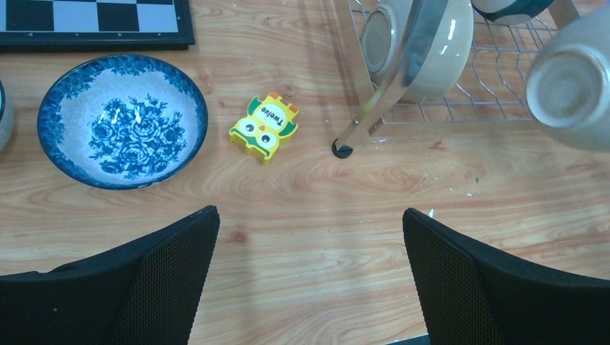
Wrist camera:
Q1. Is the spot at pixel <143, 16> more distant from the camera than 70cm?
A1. nope

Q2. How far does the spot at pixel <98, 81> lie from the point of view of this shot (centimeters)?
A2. 25.8cm

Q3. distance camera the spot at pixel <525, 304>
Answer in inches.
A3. 2.6in

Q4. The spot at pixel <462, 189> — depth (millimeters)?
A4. 373mm

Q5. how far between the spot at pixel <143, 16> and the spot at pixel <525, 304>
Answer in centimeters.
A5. 38.0cm

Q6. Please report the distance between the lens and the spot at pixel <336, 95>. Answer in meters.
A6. 0.370m

